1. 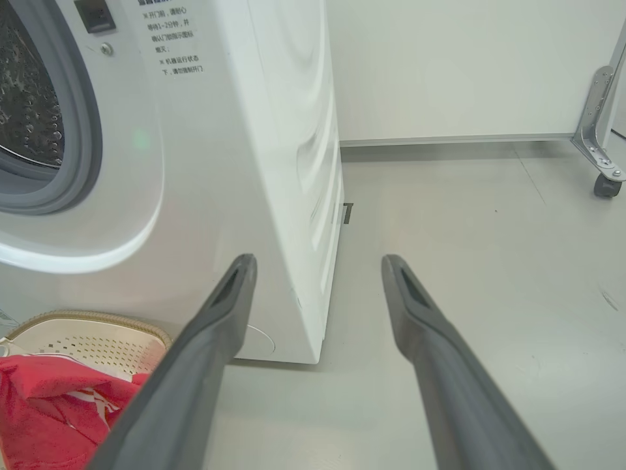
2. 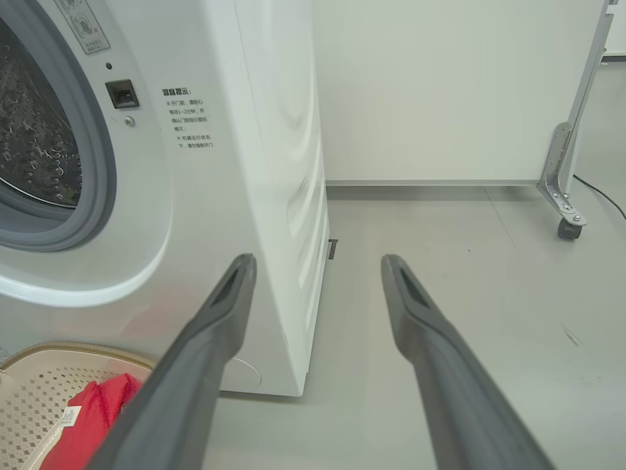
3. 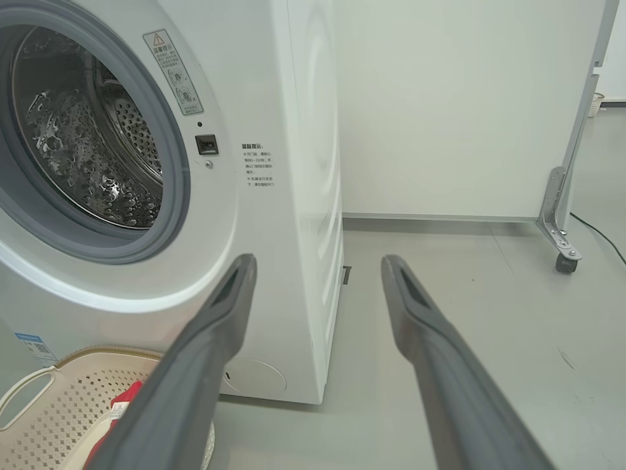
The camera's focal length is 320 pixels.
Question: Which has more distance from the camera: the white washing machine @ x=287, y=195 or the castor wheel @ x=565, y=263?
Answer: The castor wheel

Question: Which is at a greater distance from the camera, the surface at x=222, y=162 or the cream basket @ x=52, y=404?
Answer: The cream basket @ x=52, y=404

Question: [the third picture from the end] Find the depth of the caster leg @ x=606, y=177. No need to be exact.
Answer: About 63 centimeters

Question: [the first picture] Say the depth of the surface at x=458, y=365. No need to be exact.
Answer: About 7 centimeters

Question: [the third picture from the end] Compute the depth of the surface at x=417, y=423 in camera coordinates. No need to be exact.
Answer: About 37 centimeters

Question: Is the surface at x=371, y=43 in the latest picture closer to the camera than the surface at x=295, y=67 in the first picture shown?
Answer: No

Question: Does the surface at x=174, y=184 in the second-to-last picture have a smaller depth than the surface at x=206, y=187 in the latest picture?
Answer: Yes

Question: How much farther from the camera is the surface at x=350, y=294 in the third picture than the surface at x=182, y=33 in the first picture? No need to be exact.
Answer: 56 centimeters

